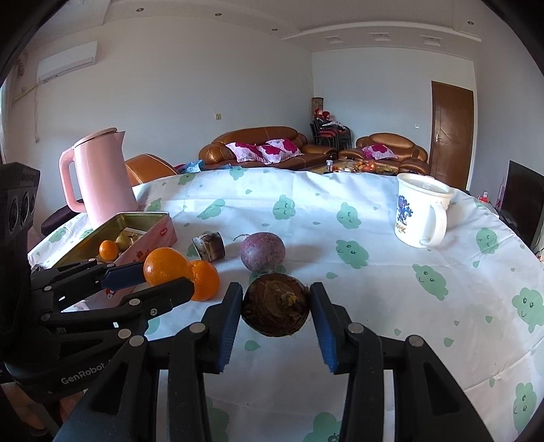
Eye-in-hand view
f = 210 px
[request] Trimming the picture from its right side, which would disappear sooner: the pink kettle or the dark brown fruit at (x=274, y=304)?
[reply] the dark brown fruit
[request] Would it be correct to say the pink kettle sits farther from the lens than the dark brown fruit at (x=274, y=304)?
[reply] yes
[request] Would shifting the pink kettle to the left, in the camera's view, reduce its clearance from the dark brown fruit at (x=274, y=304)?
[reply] no
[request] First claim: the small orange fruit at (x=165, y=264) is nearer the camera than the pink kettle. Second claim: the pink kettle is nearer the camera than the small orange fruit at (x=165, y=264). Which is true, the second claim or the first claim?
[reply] the first claim
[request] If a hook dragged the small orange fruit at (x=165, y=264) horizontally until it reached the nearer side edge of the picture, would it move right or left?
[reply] left
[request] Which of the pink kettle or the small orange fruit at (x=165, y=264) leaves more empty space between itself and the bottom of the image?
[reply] the pink kettle
